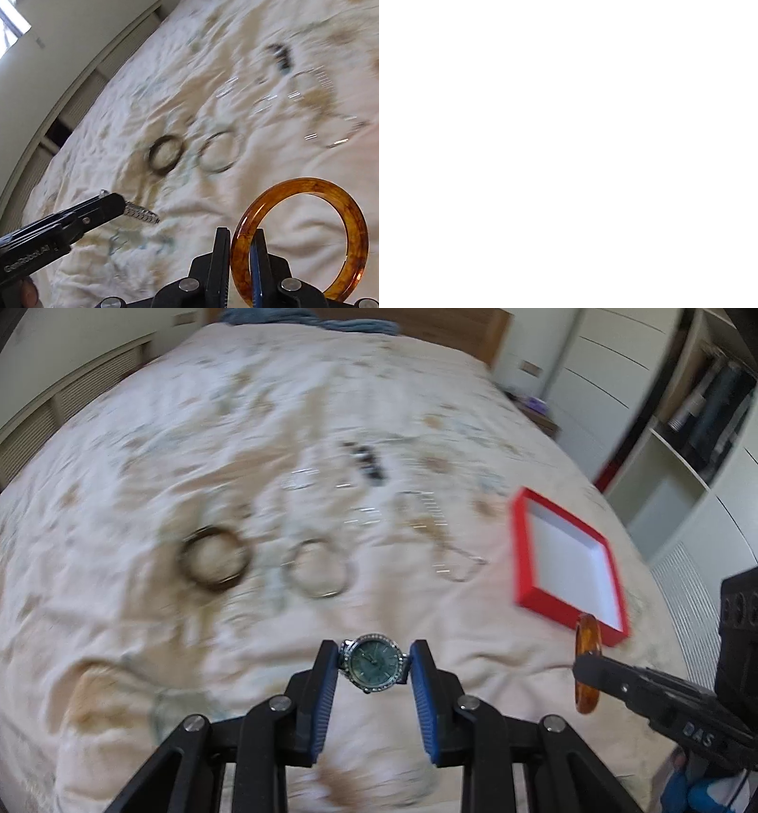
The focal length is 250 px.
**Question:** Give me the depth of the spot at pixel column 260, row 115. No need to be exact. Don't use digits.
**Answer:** Thirty-four centimetres.

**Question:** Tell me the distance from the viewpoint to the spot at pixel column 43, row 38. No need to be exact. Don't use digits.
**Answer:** One hundred thirty-four centimetres.

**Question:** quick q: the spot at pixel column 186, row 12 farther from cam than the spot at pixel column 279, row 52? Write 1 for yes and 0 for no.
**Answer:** 1

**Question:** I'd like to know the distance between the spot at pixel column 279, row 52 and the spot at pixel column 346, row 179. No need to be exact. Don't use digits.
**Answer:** Twenty-nine centimetres.

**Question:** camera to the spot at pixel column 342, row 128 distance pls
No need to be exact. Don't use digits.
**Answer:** Twenty-four centimetres.

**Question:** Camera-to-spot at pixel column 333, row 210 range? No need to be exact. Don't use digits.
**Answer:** Twenty centimetres.

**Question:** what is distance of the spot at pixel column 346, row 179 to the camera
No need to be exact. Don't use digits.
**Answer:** Twenty-one centimetres.

